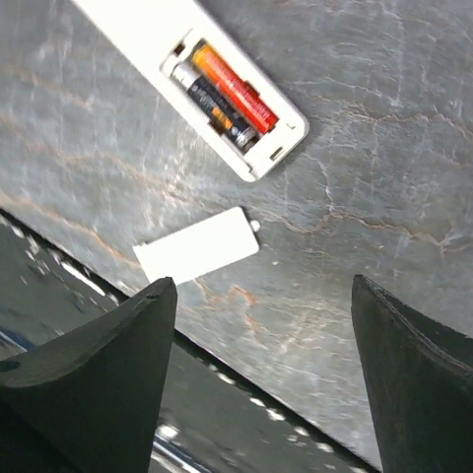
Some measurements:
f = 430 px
### How far should the jaws open to grab the small white plastic strip @ (215, 241)?
[A] 2.5 cm [B] 5.1 cm
[A]

